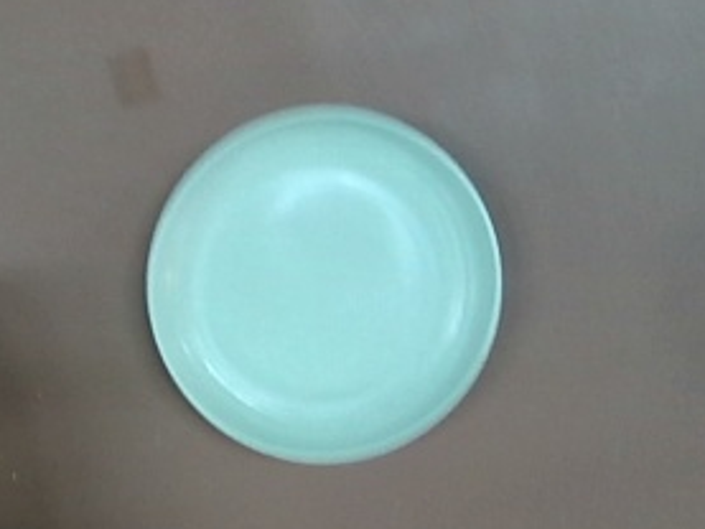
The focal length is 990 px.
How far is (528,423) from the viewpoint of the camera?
0.61 meters

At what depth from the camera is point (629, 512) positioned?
62.2 centimetres

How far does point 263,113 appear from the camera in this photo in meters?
0.58

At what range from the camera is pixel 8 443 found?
0.58m

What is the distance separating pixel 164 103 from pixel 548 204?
229 millimetres

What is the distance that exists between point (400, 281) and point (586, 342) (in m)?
0.12

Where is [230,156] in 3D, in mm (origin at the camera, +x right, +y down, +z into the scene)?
(-70, -60, 562)

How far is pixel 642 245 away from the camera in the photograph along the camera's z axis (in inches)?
23.93

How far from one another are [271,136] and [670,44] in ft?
0.75

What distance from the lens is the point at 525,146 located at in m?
0.60

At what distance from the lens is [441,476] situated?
60.8 cm

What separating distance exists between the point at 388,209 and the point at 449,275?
0.05 m

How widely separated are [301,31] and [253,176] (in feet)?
0.28

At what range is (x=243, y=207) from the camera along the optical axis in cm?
57.2

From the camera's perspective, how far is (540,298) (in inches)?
23.80

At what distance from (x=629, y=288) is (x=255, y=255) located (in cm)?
21.9

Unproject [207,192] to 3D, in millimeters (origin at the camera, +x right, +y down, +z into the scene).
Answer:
(-83, -41, 563)

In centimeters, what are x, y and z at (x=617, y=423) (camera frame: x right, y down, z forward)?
(15.6, 9.7, 61.6)
